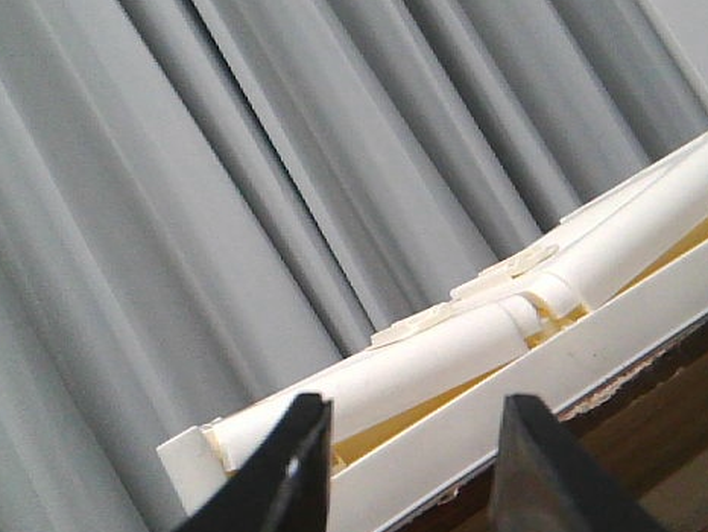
Sideways distance, fingertips to the white tray seen at 582,353?
1: right by 3.0 inches
2: left by 3.0 inches
Answer: 1
Along the gripper's pointing direction, would the white tray seen at 582,353 lie beyond a 3 inches advance?
1: Yes
2: No
Answer: 1
